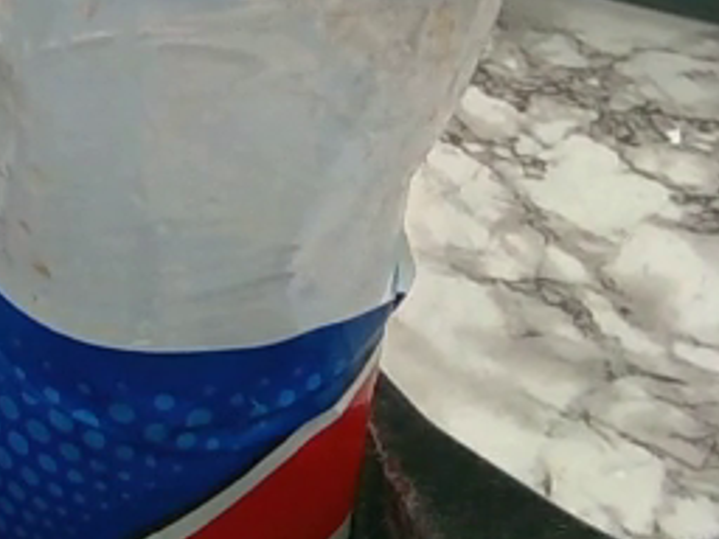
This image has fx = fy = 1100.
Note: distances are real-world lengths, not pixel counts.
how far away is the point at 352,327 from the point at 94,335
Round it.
approx. 2 cm
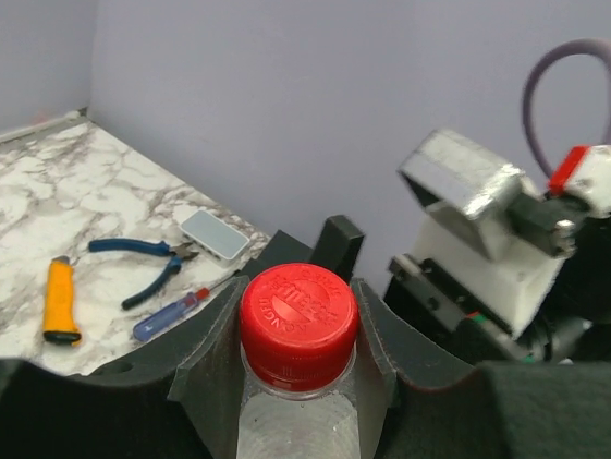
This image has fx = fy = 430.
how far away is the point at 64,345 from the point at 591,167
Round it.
approx. 54 cm
